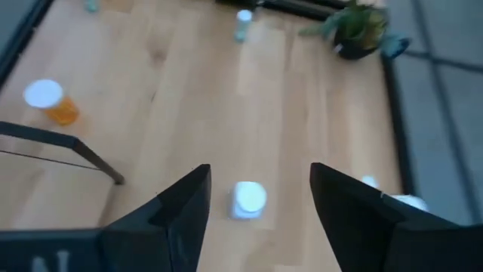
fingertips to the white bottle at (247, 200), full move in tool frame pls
left 4 mm, down 135 mm and forward 172 mm
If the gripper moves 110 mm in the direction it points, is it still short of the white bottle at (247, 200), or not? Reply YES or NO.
YES
